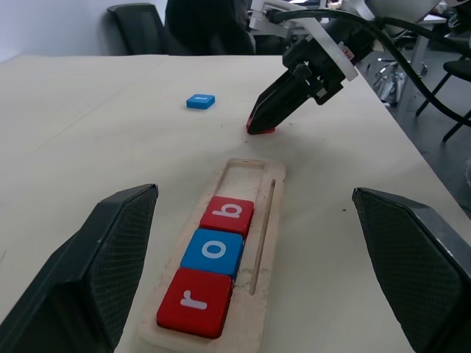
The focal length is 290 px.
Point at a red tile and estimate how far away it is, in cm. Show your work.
Position in the image: (195, 303)
Endpoints: (187, 333), (201, 271)
Apparent size = √((201 − 187)² + (333 − 271)²) = 64 px
True size ≈ 3.0 cm
Distance = focal length × true size / apparent size = 290 × 3.0 / 64 = 13.6 cm
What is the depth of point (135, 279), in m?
0.08
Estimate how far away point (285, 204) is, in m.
0.21
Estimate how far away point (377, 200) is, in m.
0.09
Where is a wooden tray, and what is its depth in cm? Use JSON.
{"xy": [246, 179], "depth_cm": 23.4}
